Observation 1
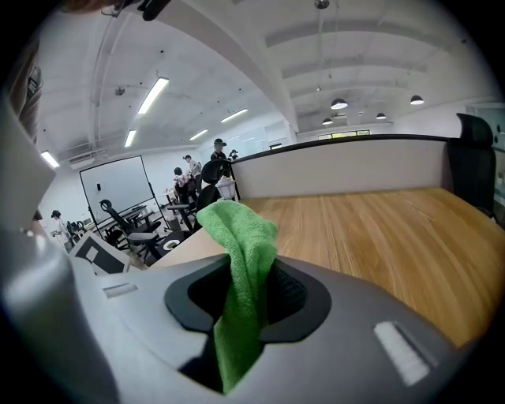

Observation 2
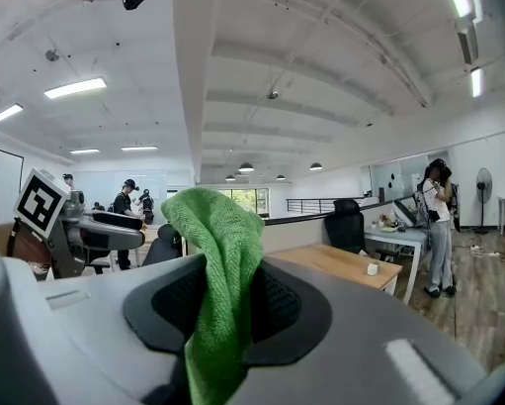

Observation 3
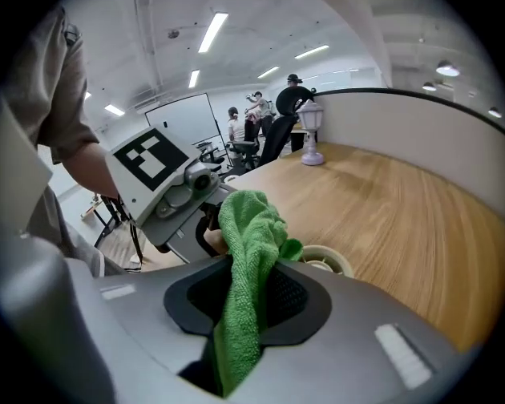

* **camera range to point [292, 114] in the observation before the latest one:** 162.4 in
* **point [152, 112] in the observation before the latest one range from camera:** 123.5 in
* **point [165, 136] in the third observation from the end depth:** 179.2 in
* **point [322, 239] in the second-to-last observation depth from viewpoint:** 58.2 in
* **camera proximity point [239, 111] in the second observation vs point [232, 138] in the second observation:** point [239, 111] in the second observation
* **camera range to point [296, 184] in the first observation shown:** 23.2 in
